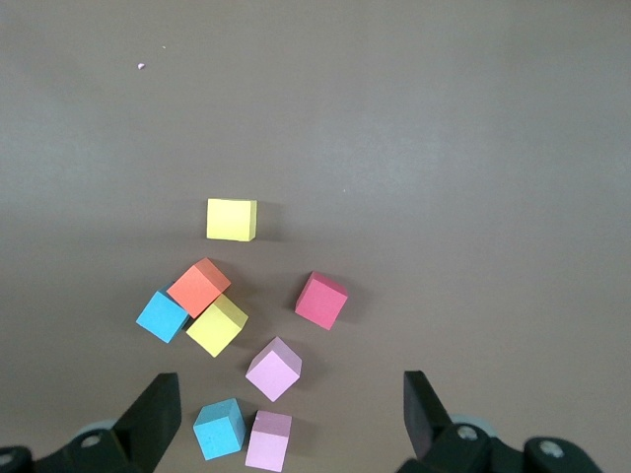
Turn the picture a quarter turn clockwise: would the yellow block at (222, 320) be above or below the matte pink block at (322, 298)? above
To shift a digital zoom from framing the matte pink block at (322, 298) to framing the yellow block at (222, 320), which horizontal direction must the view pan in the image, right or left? left
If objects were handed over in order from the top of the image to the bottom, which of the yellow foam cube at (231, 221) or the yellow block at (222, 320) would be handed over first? the yellow foam cube
